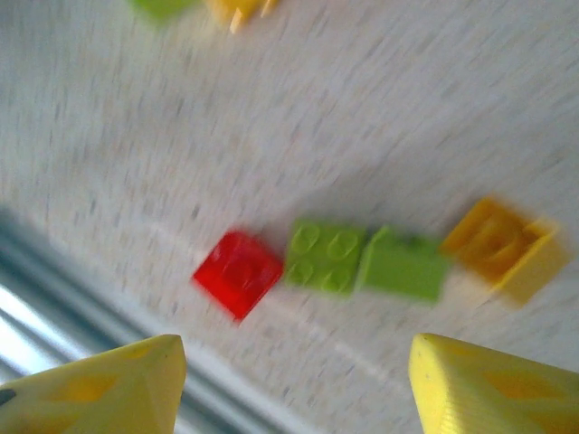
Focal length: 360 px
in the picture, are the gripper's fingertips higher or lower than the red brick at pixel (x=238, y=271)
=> lower
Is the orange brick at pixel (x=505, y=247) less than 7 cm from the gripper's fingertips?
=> no
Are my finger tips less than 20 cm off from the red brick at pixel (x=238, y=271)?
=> yes
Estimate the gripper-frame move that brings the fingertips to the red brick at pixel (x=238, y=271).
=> left: 2.6 cm, down: 2.0 cm, forward: 6.6 cm
